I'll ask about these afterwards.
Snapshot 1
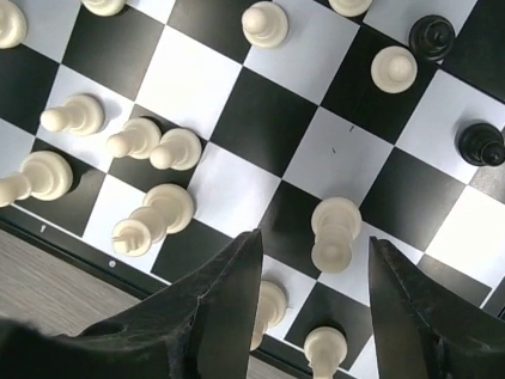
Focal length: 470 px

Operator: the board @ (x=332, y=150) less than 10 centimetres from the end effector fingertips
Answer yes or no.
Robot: Yes.
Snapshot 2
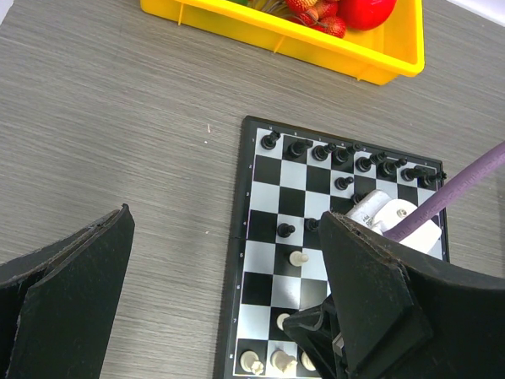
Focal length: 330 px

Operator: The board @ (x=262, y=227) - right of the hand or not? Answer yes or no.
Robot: Yes.
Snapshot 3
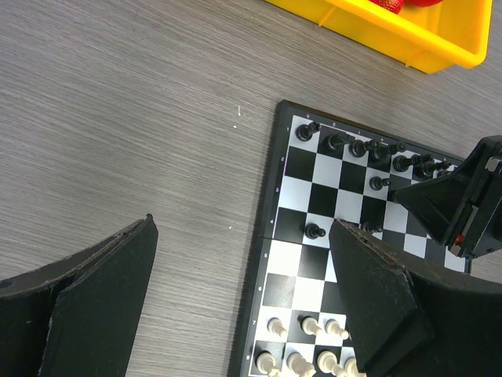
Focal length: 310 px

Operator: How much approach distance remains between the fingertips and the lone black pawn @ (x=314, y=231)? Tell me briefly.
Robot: 8.2 centimetres more.
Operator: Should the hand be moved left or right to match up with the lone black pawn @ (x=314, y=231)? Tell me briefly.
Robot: The answer is right.
